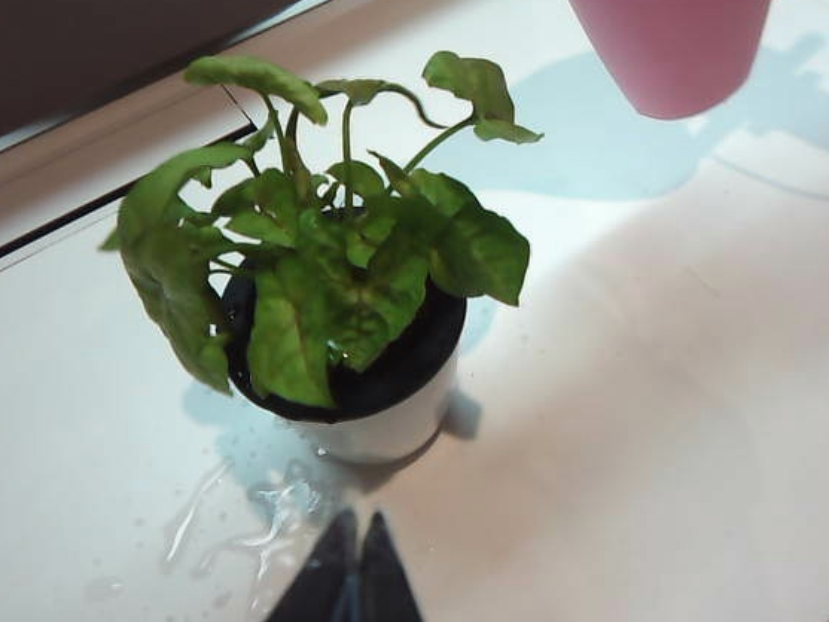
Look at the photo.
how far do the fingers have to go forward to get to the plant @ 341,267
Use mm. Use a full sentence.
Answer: In the gripper's forward direction, the gap from the tips to the plant @ 341,267 measures 174 millimeters.
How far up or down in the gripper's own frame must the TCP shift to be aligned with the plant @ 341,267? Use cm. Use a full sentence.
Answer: The up/down move of the end effector in its own frame that lines it up with the plant @ 341,267 is 5.3 centimeters down.
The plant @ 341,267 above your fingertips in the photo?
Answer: Yes.
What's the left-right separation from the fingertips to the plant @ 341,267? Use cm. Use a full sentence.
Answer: Taken left-right from the claw, the plant @ 341,267 is located 2.7 centimeters to the left.
